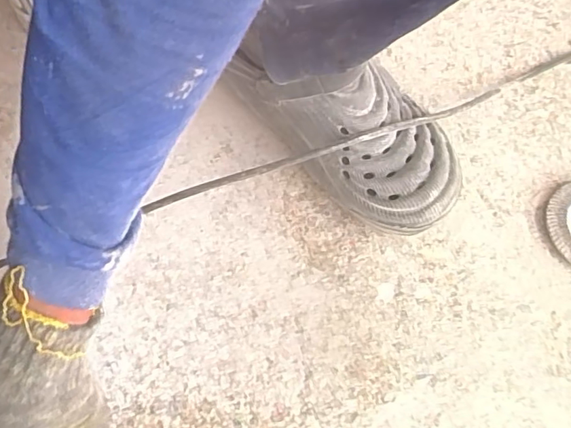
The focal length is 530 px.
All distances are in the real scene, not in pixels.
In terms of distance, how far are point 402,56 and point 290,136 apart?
0.180 m

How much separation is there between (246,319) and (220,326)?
2.3cm

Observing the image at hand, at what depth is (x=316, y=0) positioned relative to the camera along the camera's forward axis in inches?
13.57

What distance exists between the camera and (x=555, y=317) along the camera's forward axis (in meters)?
0.467

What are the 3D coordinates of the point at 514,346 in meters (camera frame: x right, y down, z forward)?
(0.196, 0.112, 0.457)

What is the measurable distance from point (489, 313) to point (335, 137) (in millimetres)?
205

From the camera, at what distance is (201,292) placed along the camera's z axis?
0.471 metres

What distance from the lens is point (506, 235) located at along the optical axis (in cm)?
50.0

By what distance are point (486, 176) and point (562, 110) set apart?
13.5 cm

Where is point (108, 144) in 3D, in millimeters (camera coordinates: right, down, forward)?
(-84, -33, 250)

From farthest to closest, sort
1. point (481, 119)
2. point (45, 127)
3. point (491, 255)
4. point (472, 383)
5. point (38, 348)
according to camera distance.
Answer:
point (481, 119), point (491, 255), point (472, 383), point (38, 348), point (45, 127)

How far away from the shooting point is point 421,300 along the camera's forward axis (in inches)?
18.58

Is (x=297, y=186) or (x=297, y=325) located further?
(x=297, y=186)

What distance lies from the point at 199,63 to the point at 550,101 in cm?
47.2

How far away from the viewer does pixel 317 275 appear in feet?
1.576

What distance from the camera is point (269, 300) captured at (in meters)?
0.470

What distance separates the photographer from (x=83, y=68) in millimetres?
237

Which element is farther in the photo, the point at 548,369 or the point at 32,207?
the point at 548,369

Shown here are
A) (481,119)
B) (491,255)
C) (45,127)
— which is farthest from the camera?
(481,119)

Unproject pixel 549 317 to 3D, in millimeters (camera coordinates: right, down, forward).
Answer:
(232, 90, 468)

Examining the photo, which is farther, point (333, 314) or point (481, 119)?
point (481, 119)

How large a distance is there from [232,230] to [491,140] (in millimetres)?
284

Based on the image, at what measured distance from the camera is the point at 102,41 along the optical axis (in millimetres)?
231
